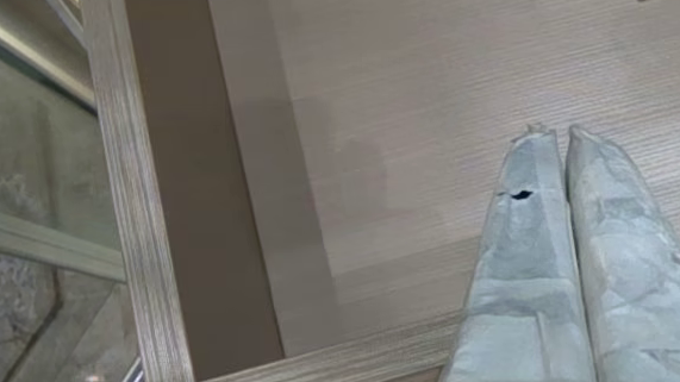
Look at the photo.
the surface at (517, 71) z distance from camera: 0.41 metres
estimated depth of the surface at (156, 343): 0.29 metres
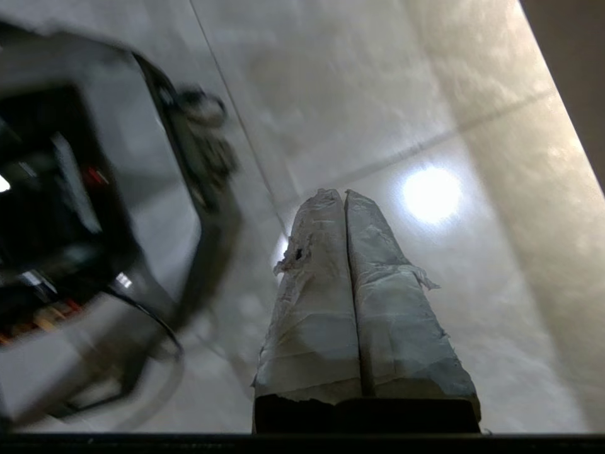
the surface at (100, 185) z distance from camera: 0.53 metres
estimated depth of the surface at (461, 112): 0.65 metres
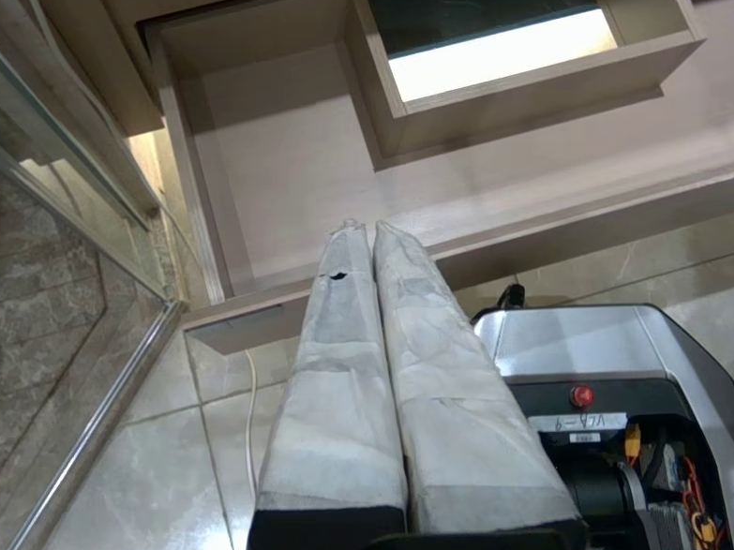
the surface at (155, 445) z distance from camera: 0.96 metres
estimated depth of the surface at (81, 298): 1.00 metres
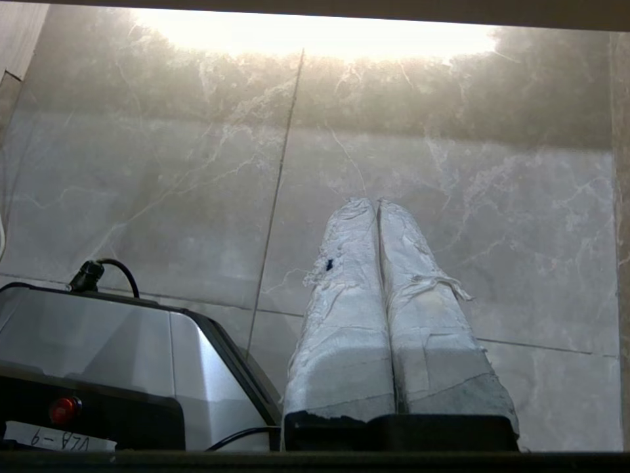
the surface at (140, 318) z distance from camera: 0.48 metres
estimated depth of the surface at (163, 59): 0.87 metres
